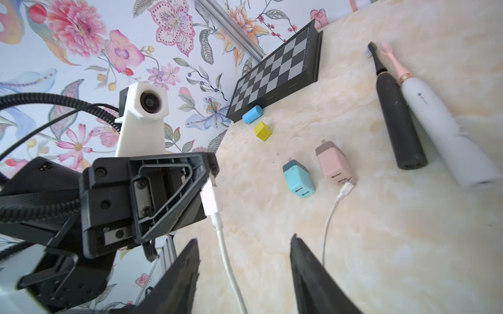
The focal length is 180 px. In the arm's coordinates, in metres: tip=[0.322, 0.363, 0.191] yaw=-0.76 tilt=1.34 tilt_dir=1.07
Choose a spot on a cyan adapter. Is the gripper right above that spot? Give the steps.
Cyan adapter: pixel (298, 178)
Where the gripper would land: (376, 289)
Gap right in the picture: about -0.035 m
Gap up in the picture: about 0.125 m
Picture right, in the arm's axes = (cos(yaw), sin(yaw)) = (cos(-0.76), sin(-0.76)) = (0.725, -0.689)
Picture up, in the arm's axes = (-sin(yaw), cos(yaw)) = (0.689, 0.725)
Move = gap right * picture right + gap up * picture up = -0.035 * (0.725, -0.689) + 0.125 * (0.689, 0.725) = (0.061, 0.115) m
Goal = tip + move = (0.322, 0.363) + (0.061, 0.115) = (0.383, 0.478) m
Distance to move = sqrt(0.061^2 + 0.115^2) = 0.130 m
Lined up (within 0.02 m)? 0.130 >= 0.02, so no
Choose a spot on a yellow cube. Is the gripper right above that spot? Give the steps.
Yellow cube: pixel (262, 131)
Where the gripper would land: (376, 289)
Gap right in the picture: about -0.102 m
Gap up in the picture: about 0.292 m
Picture right, in the arm's axes = (cos(yaw), sin(yaw)) = (cos(-0.76), sin(-0.76)) = (0.725, -0.689)
Picture up, in the arm's axes = (-sin(yaw), cos(yaw)) = (0.689, 0.725)
Move = gap right * picture right + gap up * picture up = -0.102 * (0.725, -0.689) + 0.292 * (0.689, 0.725) = (0.127, 0.282) m
Goal = tip + move = (0.322, 0.363) + (0.127, 0.282) = (0.449, 0.645) m
Distance to move = sqrt(0.127^2 + 0.282^2) = 0.309 m
Lined up (within 0.02 m)? 0.309 >= 0.02, so no
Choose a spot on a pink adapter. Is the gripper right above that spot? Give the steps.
Pink adapter: pixel (333, 162)
Where the gripper would land: (376, 289)
Gap right in the picture: about 0.020 m, after correcting for the viewing angle (in raw pixels, the point is left of the landing spot)
Gap up in the picture: about 0.120 m
Picture right, in the arm's axes = (cos(yaw), sin(yaw)) = (cos(-0.76), sin(-0.76)) = (0.725, -0.689)
Picture up, in the arm's axes = (-sin(yaw), cos(yaw)) = (0.689, 0.725)
Move = gap right * picture right + gap up * picture up = 0.020 * (0.725, -0.689) + 0.120 * (0.689, 0.725) = (0.097, 0.073) m
Goal = tip + move = (0.322, 0.363) + (0.097, 0.073) = (0.419, 0.436) m
Distance to move = sqrt(0.097^2 + 0.073^2) = 0.121 m
Lined up (within 0.02 m)? 0.121 >= 0.02, so no
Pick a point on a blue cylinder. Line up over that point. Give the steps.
Blue cylinder: pixel (252, 114)
Where the gripper would land: (376, 289)
Gap right in the picture: about -0.132 m
Gap up in the picture: about 0.381 m
Picture right, in the arm's axes = (cos(yaw), sin(yaw)) = (cos(-0.76), sin(-0.76)) = (0.725, -0.689)
Picture up, in the arm's axes = (-sin(yaw), cos(yaw)) = (0.689, 0.725)
Move = gap right * picture right + gap up * picture up = -0.132 * (0.725, -0.689) + 0.381 * (0.689, 0.725) = (0.167, 0.367) m
Goal = tip + move = (0.322, 0.363) + (0.167, 0.367) = (0.489, 0.730) m
Distance to move = sqrt(0.167^2 + 0.367^2) = 0.403 m
Lined up already (within 0.02 m)? 0.403 >= 0.02, so no
